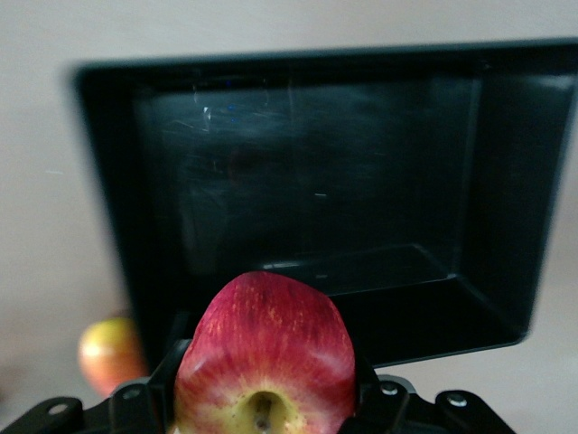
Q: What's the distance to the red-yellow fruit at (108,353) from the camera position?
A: approximately 30.6 cm
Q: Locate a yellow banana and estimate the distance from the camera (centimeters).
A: I can't tell, because I don't see any yellow banana.
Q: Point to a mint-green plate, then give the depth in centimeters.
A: No mint-green plate in view, so I can't say.
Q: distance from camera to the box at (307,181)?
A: approximately 32.7 cm
